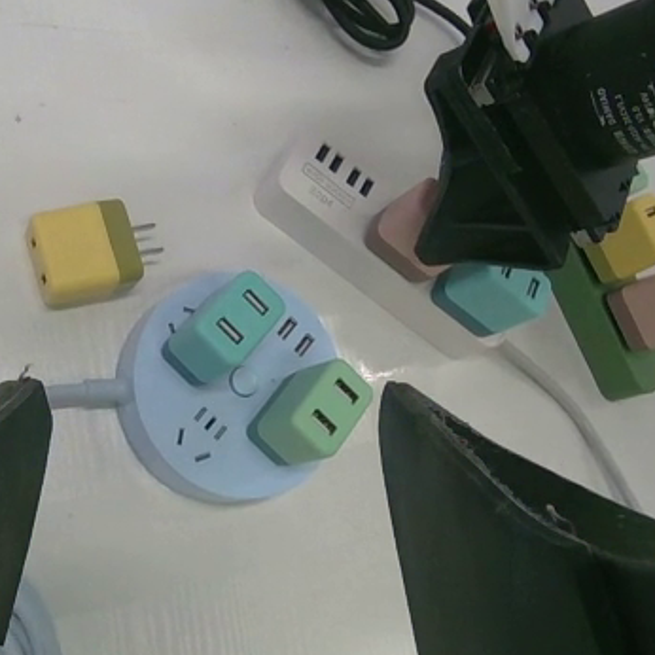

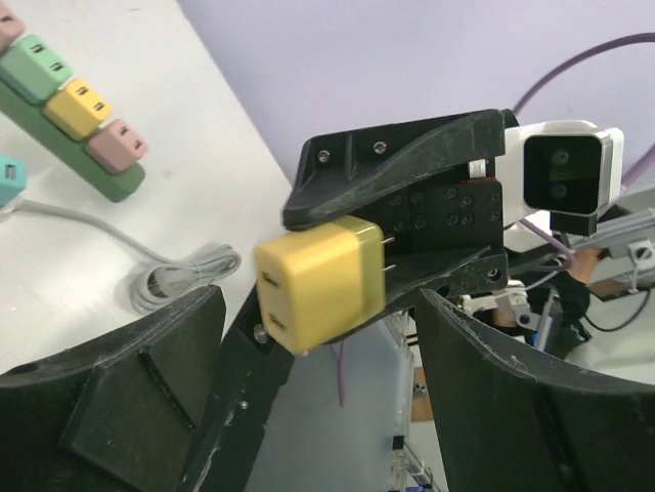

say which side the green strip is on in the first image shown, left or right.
right
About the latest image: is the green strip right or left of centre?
left
